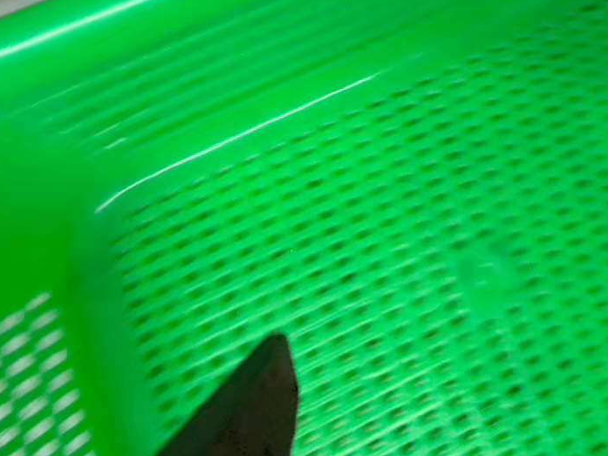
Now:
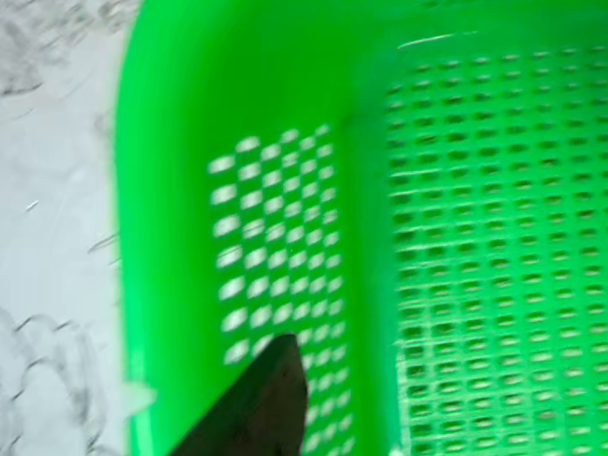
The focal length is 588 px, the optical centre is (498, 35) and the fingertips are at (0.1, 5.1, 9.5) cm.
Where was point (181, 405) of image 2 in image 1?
out of view
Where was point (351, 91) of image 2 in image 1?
[71, 254]
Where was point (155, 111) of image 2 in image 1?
out of view
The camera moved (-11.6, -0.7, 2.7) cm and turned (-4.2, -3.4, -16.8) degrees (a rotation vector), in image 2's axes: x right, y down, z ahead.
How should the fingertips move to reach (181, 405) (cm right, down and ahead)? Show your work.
Match in image 1: out of view, so can't triangulate
Estimated depth ~ 13.4 cm
Right of the camera ~ -7.2 cm
Down from the camera ~ 7.9 cm
From the fingertips = (right, down, depth) - fingertips = (-7.2, 7.9, 13.4) - (0.1, 5.1, 9.5) = (-7.3, 2.8, 3.9) cm
Between the fingers? no
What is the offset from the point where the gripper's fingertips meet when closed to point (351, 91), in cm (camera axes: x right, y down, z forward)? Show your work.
Match in image 1: (71, 254)
Lens distortion: small
Corrected for the turn = (71, 254) rotated by (4.2, 3.4, 16.8) degrees = (92, 80)
Shift in x = 92 - 351 = -259 px
Pixels from centre = 92 - 498 = -406 px
Depth = (focal length * move right - pixels from centre * move ahead) / shift = (588 * (-11.6) - (-406) * 2.7) / (-259) = (-6820.8 - (-1096.2)) / (-259) = -5724.6 / (-259) = 22.1 cm
Right of the camera = (x - centre x) * depth / focal length = (351 - 498) * 22.1 / 588 = -5.5 cm
Down from the camera = (y - centre y) * depth / focal length = (91 - 35) * 22.1 / 588 = 2.1 cm
From the fingertips = (right, down, depth) - fingertips = (-5.5, 2.1, 22.1) - (0.1, 5.1, 9.5) = (-5.6, -3.0, 12.6) cm
Between the fingers? no
